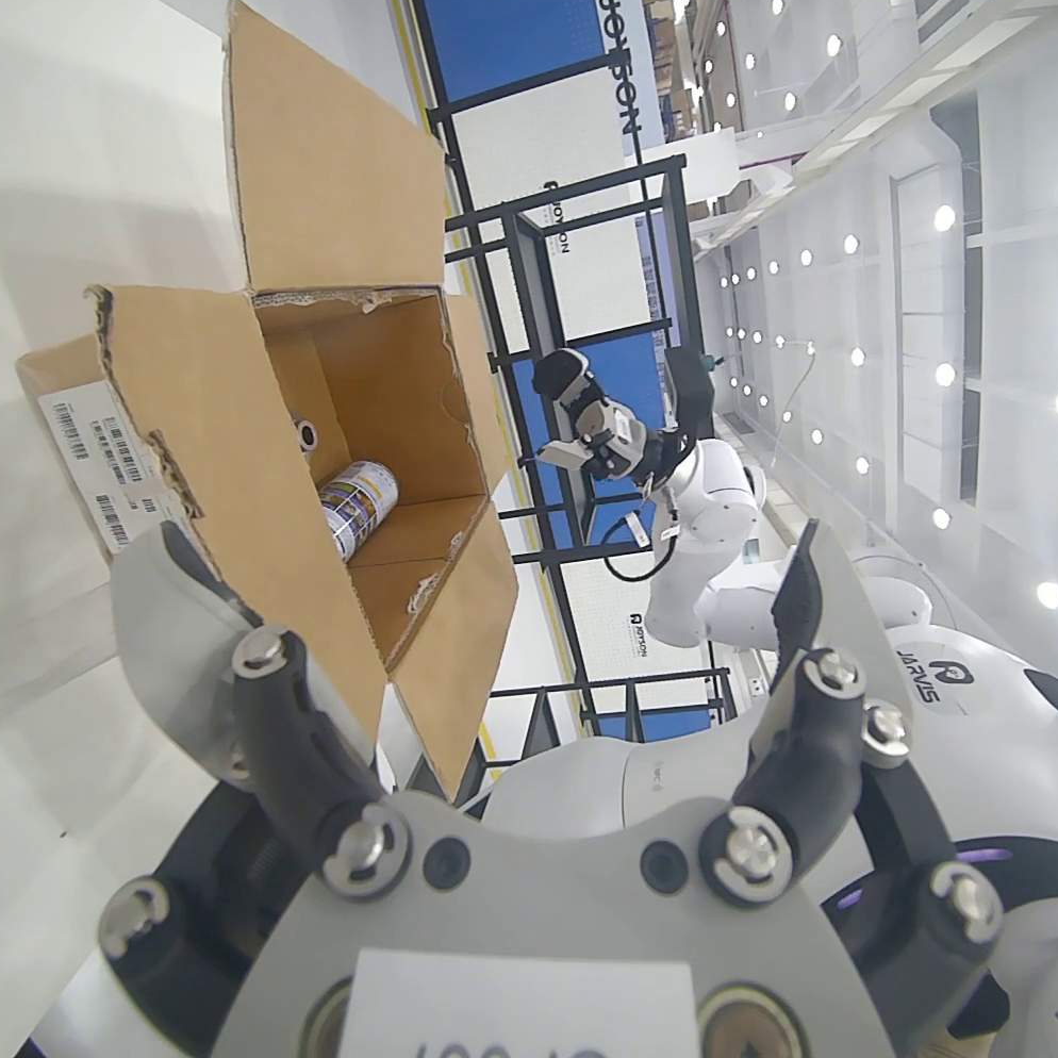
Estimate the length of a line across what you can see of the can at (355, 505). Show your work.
Actual span ≈ 6.1 cm
Edges: (330, 482), (378, 526)
Span in the image = √((378 − 330)² + (526 − 482)²) = 65 px
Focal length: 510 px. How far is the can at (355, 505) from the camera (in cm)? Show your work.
Depth = focal length × actual span ÷ span in the image = 510 × 6.1 ÷ 65 = 47.9 cm
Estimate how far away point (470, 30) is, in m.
2.700
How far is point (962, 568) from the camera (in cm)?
451.1
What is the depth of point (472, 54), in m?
2.749
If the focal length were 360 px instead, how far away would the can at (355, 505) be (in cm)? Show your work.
Depth = focal length × actual span ÷ span in the image = 360 × 6.1 ÷ 65 = 33.8 cm
